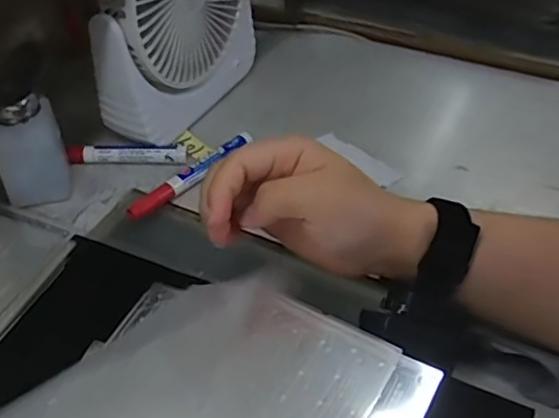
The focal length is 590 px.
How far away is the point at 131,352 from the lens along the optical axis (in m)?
0.35

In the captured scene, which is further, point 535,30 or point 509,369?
point 535,30

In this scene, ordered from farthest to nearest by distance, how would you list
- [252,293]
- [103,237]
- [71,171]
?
1. [71,171]
2. [103,237]
3. [252,293]

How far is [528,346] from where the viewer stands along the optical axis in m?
0.39

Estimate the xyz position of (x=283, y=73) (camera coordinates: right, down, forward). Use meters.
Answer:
(0.002, -0.153, 0.683)

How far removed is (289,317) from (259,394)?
5.4 cm

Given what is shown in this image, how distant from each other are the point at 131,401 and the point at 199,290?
0.09m

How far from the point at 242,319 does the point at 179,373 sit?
2.13 inches

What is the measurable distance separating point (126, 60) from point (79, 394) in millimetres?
294

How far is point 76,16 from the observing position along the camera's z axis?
0.68 m

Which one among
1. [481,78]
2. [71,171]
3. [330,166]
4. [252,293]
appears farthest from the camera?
[481,78]

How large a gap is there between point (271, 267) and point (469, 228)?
0.507ft

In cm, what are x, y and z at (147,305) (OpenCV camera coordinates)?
(-8.9, 6.4, 38.2)

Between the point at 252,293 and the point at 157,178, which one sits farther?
the point at 157,178

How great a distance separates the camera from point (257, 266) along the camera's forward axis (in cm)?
45.7

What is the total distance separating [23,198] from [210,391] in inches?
10.64

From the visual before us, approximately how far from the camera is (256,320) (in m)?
0.37

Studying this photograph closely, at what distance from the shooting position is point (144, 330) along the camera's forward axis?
1.191 ft

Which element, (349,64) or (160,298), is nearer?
(160,298)

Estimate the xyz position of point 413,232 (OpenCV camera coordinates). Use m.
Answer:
(0.076, 0.014, 0.351)

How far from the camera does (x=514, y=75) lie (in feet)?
2.22

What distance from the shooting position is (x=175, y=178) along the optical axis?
52.2 centimetres

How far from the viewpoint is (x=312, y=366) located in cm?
34.8
